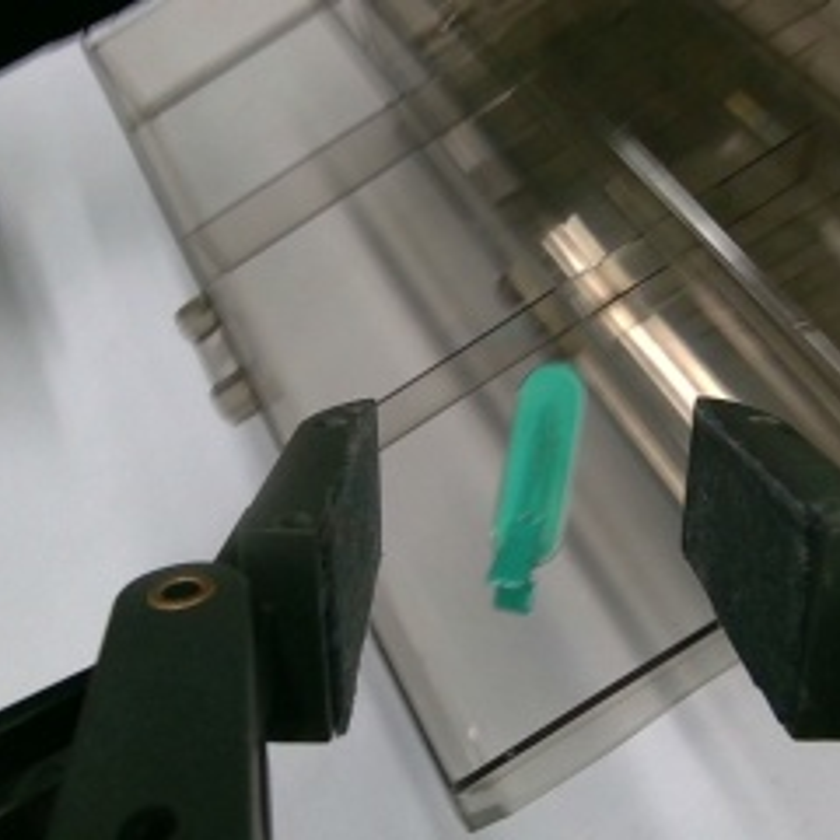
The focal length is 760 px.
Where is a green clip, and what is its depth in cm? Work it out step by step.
Position in the image: (551, 397)
Edges: (505, 482), (567, 493)
Span in the image = √((567 − 505)² + (493 − 482)²) = 63 px
Actual span ≈ 1.3 cm
Depth = focal length × actual span ÷ span in the image = 760 × 1.3 ÷ 63 = 15.7 cm
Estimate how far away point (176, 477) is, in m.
0.258
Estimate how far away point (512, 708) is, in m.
0.209
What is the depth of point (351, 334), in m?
0.272
